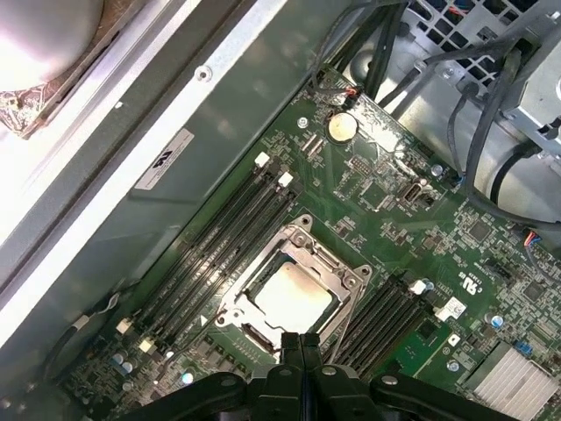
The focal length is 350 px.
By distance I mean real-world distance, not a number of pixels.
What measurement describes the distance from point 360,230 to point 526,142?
0.141 m

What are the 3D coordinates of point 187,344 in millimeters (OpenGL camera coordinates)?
(-66, -94, -250)

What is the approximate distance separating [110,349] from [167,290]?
6.1cm

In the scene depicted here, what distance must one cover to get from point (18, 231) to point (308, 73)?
0.194 meters

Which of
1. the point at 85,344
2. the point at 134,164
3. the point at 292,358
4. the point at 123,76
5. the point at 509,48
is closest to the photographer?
the point at 134,164

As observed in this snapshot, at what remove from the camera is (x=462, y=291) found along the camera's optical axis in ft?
0.811

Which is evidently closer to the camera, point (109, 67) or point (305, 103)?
point (305, 103)

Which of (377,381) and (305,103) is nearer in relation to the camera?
(377,381)

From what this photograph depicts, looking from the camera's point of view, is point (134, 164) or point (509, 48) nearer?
point (134, 164)

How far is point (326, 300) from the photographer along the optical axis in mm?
240

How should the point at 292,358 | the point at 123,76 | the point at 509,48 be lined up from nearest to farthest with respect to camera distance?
the point at 292,358, the point at 509,48, the point at 123,76

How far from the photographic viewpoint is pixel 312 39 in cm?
18.7

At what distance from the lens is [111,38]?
0.879 ft

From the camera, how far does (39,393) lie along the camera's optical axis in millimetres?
205

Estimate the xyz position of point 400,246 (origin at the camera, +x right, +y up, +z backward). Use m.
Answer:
(0.087, -0.022, -0.247)

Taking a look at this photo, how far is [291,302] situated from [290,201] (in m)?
0.070

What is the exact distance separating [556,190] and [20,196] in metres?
0.414

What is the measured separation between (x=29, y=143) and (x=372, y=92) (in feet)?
0.883

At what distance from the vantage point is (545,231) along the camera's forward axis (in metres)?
0.254

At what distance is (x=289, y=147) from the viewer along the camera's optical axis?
247 millimetres

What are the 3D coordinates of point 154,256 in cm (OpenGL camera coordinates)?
(-8.6, -2.9, -24.2)

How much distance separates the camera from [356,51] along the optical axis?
0.259 m

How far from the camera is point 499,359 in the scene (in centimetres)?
24.0
